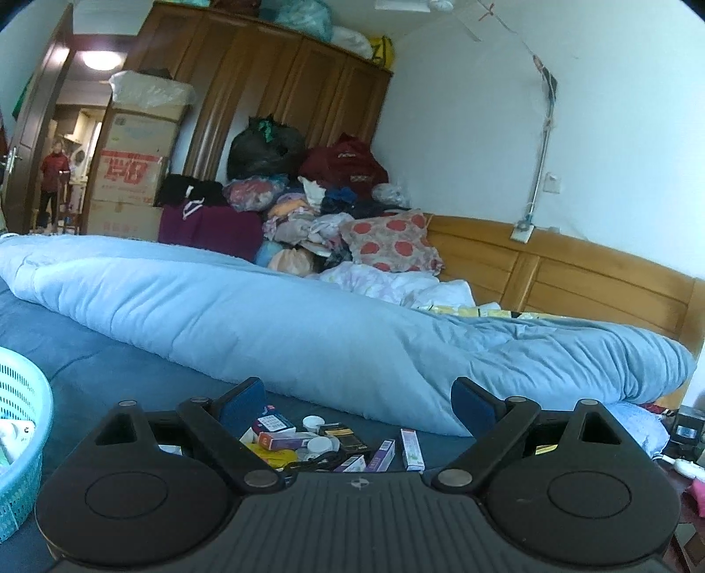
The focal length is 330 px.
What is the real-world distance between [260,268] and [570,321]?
0.81 m

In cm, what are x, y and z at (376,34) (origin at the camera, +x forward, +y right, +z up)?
(202.8, 11.6, 215.8)

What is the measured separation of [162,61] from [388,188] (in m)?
1.75

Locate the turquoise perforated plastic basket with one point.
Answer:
(24, 441)

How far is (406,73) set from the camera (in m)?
2.01

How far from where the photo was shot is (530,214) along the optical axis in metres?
1.16

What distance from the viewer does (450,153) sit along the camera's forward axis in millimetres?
1600

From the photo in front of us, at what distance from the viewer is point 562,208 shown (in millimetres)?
1048

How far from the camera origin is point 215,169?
1856 mm

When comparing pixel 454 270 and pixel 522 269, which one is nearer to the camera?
pixel 522 269

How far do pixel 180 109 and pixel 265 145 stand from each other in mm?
550

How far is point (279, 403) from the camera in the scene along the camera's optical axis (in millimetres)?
618

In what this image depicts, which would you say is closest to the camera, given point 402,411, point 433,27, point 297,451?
point 297,451

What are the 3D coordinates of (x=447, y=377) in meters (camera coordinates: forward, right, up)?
(0.662, 0.178, -0.161)

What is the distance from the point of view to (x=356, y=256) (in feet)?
4.88

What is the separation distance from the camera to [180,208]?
145.6 cm

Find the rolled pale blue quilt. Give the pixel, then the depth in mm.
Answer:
[287,326], 653 mm

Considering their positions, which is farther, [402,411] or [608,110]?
[608,110]

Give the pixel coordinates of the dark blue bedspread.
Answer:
(132, 379)

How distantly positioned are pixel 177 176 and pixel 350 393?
65.90 inches
